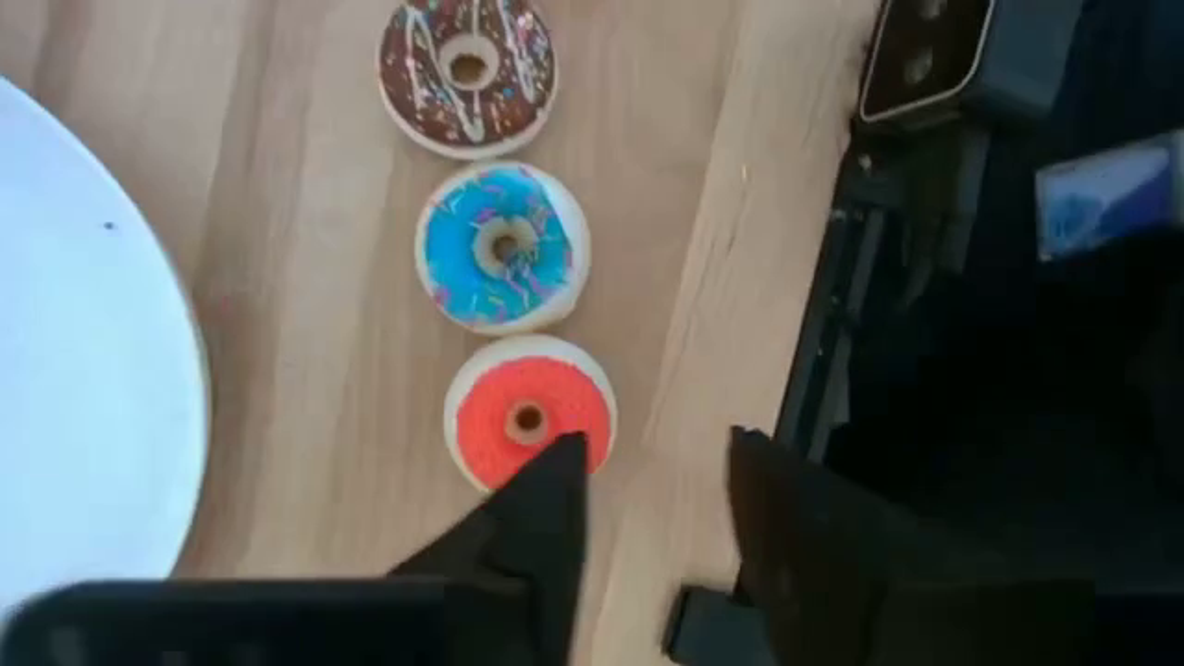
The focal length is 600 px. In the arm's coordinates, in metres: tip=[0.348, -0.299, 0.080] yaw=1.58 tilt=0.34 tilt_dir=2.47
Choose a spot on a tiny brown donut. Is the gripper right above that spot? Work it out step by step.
Tiny brown donut: at (467, 56)
Going straight down, the gripper lands at: (584, 386)
Gap right in the image ≈ -0.031 m
Gap up in the image ≈ 0.092 m
Image right, in the arm's axes = (cos(yaw), sin(yaw)) = (cos(1.58), sin(1.58)) = (-0.009, 1.000)
Image up, in the arm's axes = (-sin(yaw), cos(yaw)) = (-1.000, -0.009)
Move = gap right × image right + gap up × image up = -0.031 × (-0.009, 1.000) + 0.092 × (-1.000, -0.009) = (-0.092, -0.032) m
Goal = tip + move = (0.348, -0.299) + (-0.092, -0.032) = (0.256, -0.331) m
Distance to move = √((-0.092)² + (-0.032)²) = 0.097 m
Lined up (within 0.02 m)? 0.097 ≥ 0.02, so no
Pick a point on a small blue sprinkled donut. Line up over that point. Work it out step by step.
Small blue sprinkled donut: at (504, 252)
Going straight down, the gripper lands at: (584, 386)
Gap right in the image ≈ -0.022 m
Gap up in the image ≈ 0.038 m
Image right, in the arm's axes = (cos(yaw), sin(yaw)) = (cos(1.58), sin(1.58)) = (-0.009, 1.000)
Image up, in the arm's axes = (-sin(yaw), cos(yaw)) = (-1.000, -0.009)
Move = gap right × image right + gap up × image up = -0.022 × (-0.009, 1.000) + 0.038 × (-1.000, -0.009) = (-0.038, -0.022) m
Goal = tip + move = (0.348, -0.299) + (-0.038, -0.022) = (0.310, -0.321) m
Distance to move = √((-0.038)² + (-0.022)²) = 0.044 m
Lined up already (within 0.02 m)? 0.044 ≥ 0.02, so no
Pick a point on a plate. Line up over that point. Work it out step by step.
Plate: at (104, 396)
Going straight down, the gripper lands at: (584, 386)
Gap right in the image ≈ -0.127 m
Gap up in the image ≈ 0.000 m
Image right, in the arm's axes = (cos(yaw), sin(yaw)) = (cos(1.58), sin(1.58)) = (-0.009, 1.000)
Image up, in the arm's axes = (-sin(yaw), cos(yaw)) = (-1.000, -0.009)
Move = gap right × image right + gap up × image up = -0.127 × (-0.009, 1.000) + 0.000 × (-1.000, -0.009) = (0.001, -0.127) m
Goal = tip + move = (0.348, -0.299) + (0.001, -0.127) = (0.349, -0.426) m
Distance to move = √(0.001² + (-0.127)²) = 0.127 m
Lined up already (within 0.02 m)? 0.127 ≥ 0.02, so no
